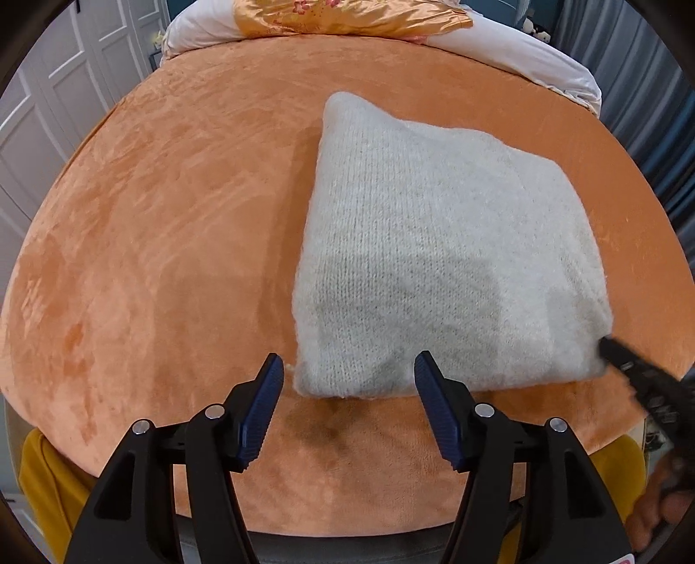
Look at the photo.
what's the gap in depth from the spot at [210, 167] to the spot at [314, 100]
Reply in plain English. -> The spot at [314, 100] sits 0.064 metres further back.
At which pixel can you see an orange plush blanket, and how far away, in meters? -> [152, 239], 0.210 metres
whether the spot at [524, 352] is farther from the viewer than the spot at [515, 119]
Reply YES or NO. -> NO.
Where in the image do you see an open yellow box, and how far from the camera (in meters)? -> There isn't an open yellow box in this view.
